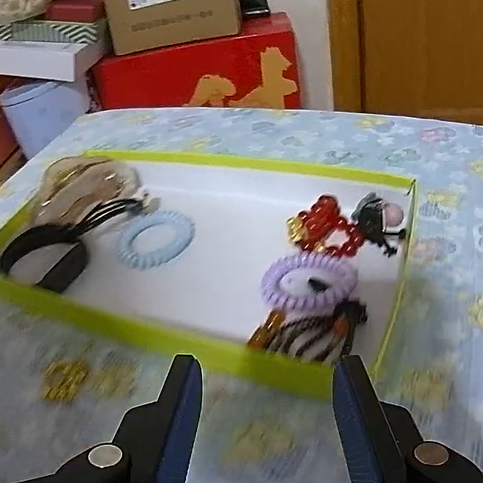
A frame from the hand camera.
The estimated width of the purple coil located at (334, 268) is 0.06 meters.
